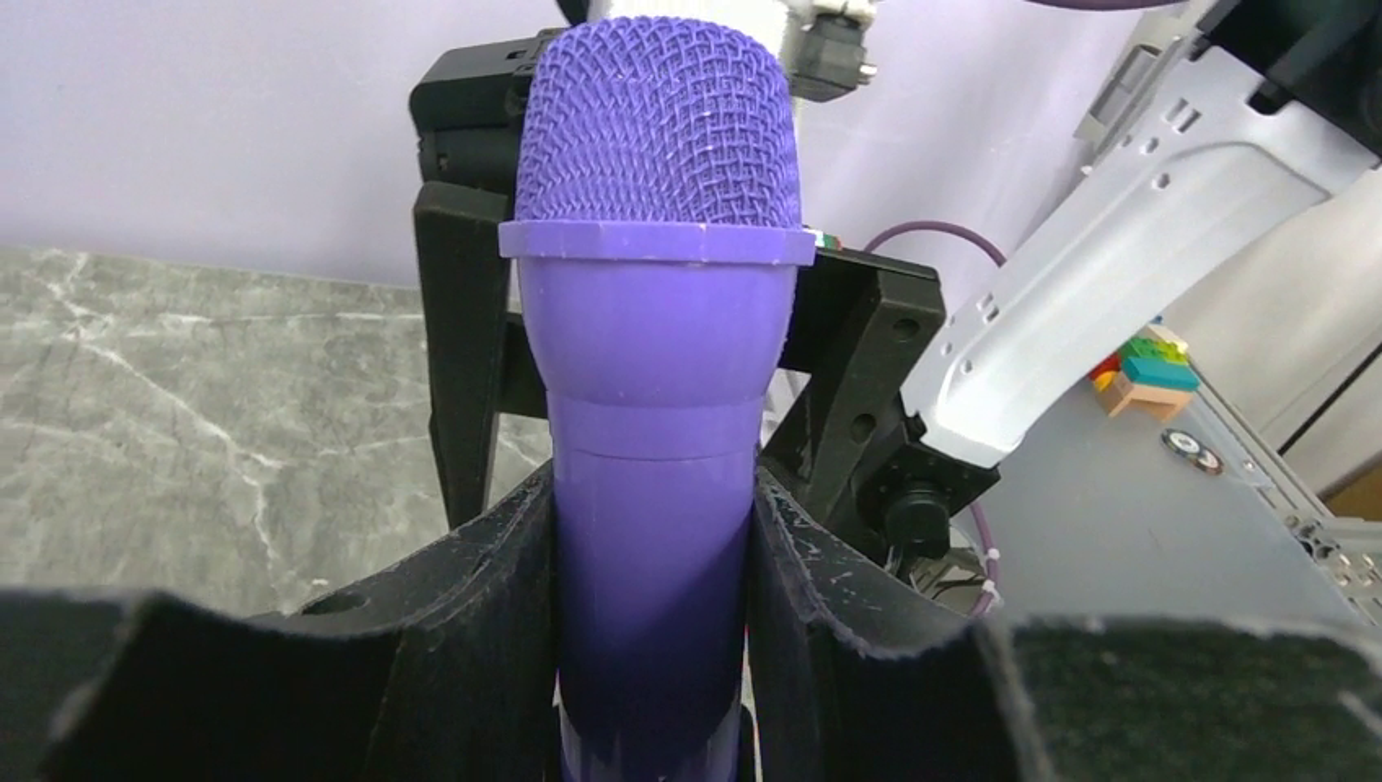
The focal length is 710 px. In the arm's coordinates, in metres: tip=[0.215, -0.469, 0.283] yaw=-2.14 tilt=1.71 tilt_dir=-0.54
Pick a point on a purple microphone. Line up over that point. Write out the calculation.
Purple microphone: at (654, 237)
Going straight down, the gripper lands at: (660, 477)
Offset right in the image ≈ -0.014 m
Offset up in the image ≈ -0.019 m (measured in the arm's xy plane; from this camera angle, the point appears above the landing spot)
Image right, in the arm's axes = (cos(yaw), sin(yaw)) = (cos(-2.14), sin(-2.14)) = (-0.539, -0.842)
Image up, in the arm's axes = (-sin(yaw), cos(yaw)) = (0.842, -0.539)
Move = offset right · image right + offset up · image up = -0.014 · (-0.539, -0.842) + (-0.019) · (0.842, -0.539) = (-0.008, 0.022) m
Target = tip + move = (0.215, -0.469) + (-0.008, 0.022) = (0.207, -0.447) m
Length of the move = √((-0.008)² + 0.022²) = 0.023 m
Lined up before moving (within 0.02 m)? 0.023 ≥ 0.02, so no
